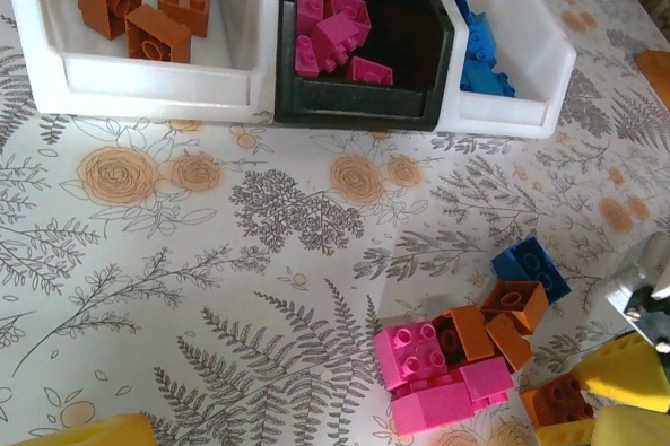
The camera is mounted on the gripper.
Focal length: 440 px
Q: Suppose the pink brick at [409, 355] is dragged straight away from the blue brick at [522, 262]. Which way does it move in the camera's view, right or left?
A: Left.
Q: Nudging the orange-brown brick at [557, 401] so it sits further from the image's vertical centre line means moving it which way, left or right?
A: Right.
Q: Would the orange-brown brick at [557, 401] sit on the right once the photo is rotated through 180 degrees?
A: No.
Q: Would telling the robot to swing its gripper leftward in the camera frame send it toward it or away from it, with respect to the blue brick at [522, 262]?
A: Away from it.
